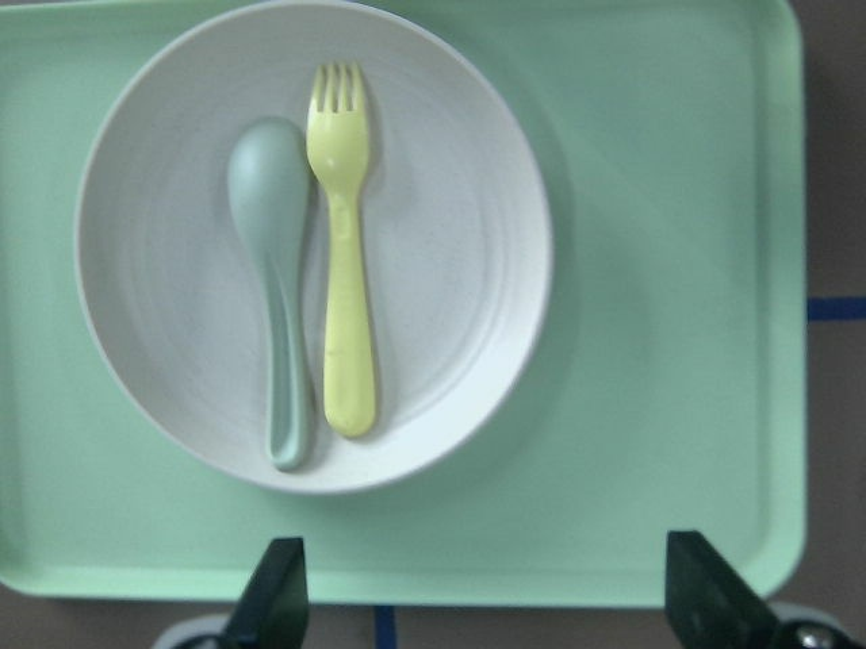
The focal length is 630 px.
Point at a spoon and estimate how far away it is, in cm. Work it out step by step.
Position in the image: (268, 175)
Endpoints: (268, 118), (268, 456)
Size in pixels = 456 − 118 = 338 px
Real size ≈ 14.3 cm
Depth = focal length × real size ÷ size in pixels = 630 × 14.3 ÷ 338 = 26.7 cm
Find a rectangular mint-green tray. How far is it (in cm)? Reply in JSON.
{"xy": [654, 418], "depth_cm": 27.2}
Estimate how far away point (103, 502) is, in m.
0.291
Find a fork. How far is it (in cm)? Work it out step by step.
Position in the image: (338, 131)
Endpoints: (335, 63), (347, 435)
Size in pixels = √((347 − 335)² + (435 − 63)²) = 372 px
Real size ≈ 15.6 cm
Depth = focal length × real size ÷ size in pixels = 630 × 15.6 ÷ 372 = 26.4 cm
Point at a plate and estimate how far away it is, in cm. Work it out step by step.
Position in the image: (455, 217)
Endpoints: (76, 247), (551, 247)
Size in pixels = 551 − 76 = 475 px
Real size ≈ 19.2 cm
Depth = focal length × real size ÷ size in pixels = 630 × 19.2 ÷ 475 = 25.5 cm
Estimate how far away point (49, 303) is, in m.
0.288
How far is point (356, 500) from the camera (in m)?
0.283
